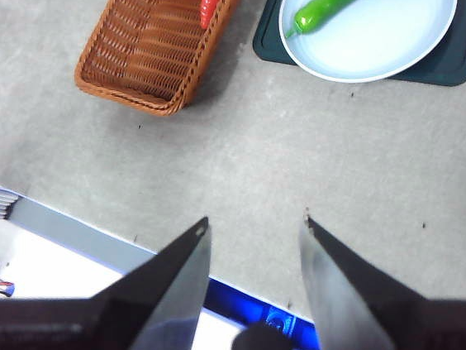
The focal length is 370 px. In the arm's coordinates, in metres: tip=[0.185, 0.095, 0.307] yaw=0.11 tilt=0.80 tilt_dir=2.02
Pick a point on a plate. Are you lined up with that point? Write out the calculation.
Plate: pixel (399, 40)
Going straight down, the gripper lands at: (346, 283)
Offset right in the image ≈ 0.082 m
Offset up in the image ≈ 0.264 m
Image right, in the arm's axes = (cos(yaw), sin(yaw)) = (cos(0.11), sin(0.11)) = (0.994, 0.110)
Image up, in the arm's axes = (-sin(yaw), cos(yaw)) = (-0.110, 0.994)
Move = offset right * image right + offset up * image up = 0.082 * (0.994, 0.110) + 0.264 * (-0.110, 0.994) = (0.052, 0.271) m
Target = tip + move = (0.185, 0.095) + (0.052, 0.271) = (0.237, 0.366) m
Distance to move = sqrt(0.052^2 + 0.271^2) = 0.276 m
Lined up (within 0.02 m)? 0.276 >= 0.02, so no
